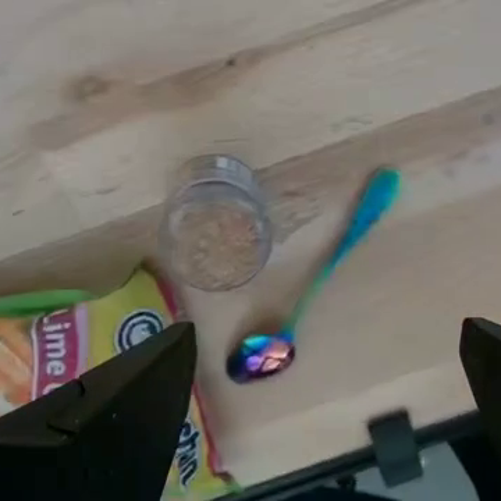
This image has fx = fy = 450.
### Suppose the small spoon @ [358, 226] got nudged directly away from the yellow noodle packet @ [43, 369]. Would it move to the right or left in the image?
Right

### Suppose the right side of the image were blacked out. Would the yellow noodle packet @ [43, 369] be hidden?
No

